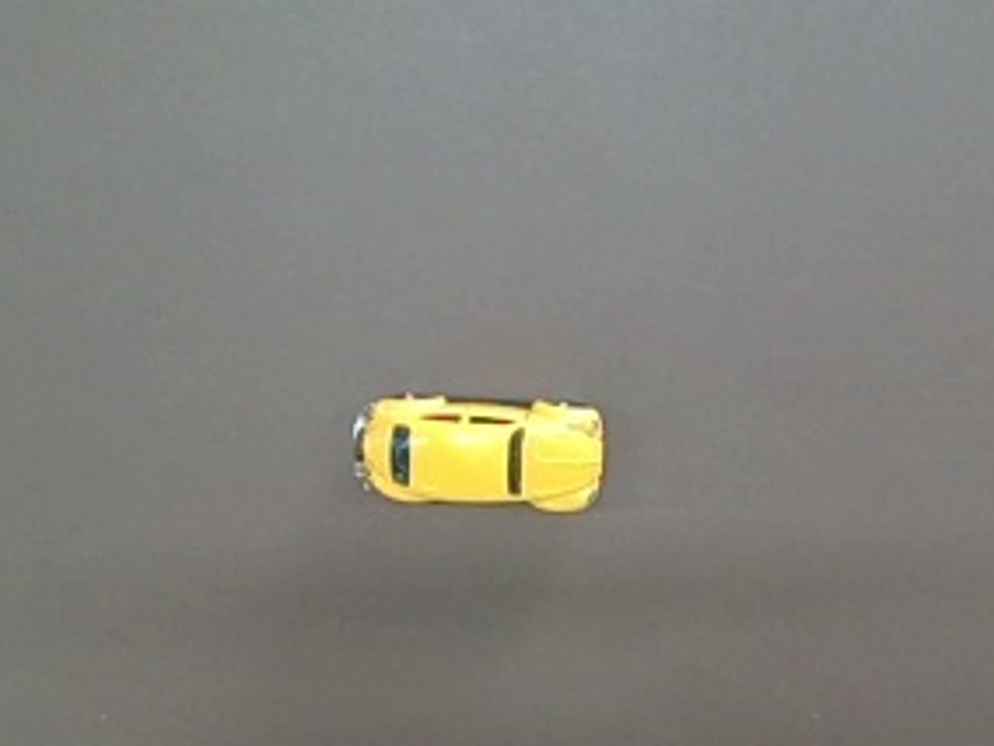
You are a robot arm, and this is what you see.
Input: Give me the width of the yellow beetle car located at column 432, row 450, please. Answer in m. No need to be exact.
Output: About 0.05 m.
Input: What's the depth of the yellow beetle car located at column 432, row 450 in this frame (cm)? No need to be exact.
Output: About 58 cm from the camera.
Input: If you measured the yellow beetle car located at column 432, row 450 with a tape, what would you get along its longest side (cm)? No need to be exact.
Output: Probably 11 cm.
